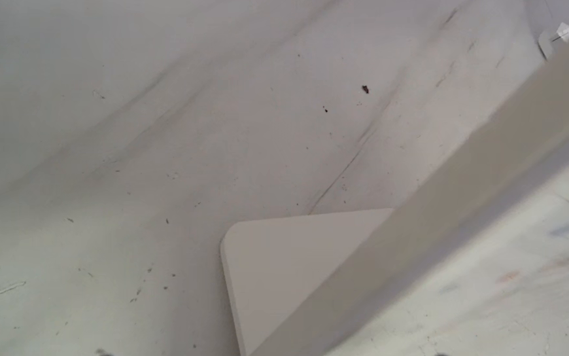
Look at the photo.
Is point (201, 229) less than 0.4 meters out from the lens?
yes
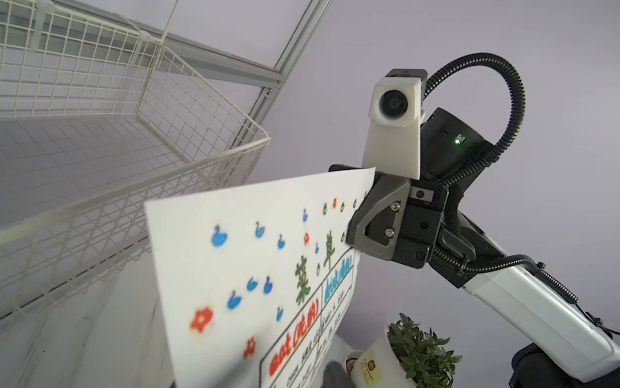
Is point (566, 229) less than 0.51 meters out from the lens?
no
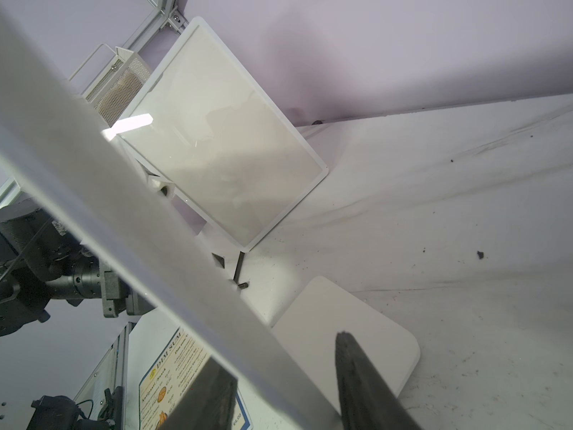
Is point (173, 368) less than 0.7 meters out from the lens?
yes
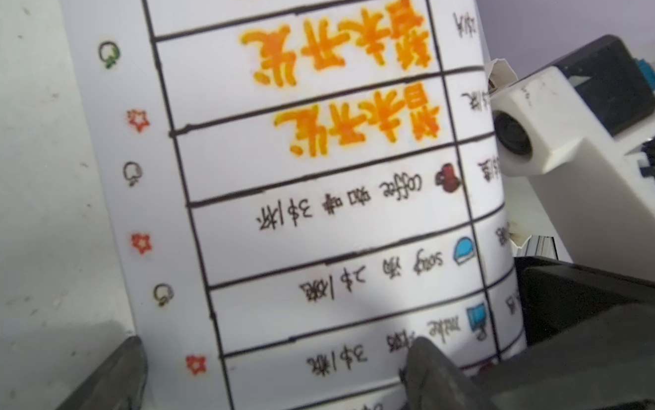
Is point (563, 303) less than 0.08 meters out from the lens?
no
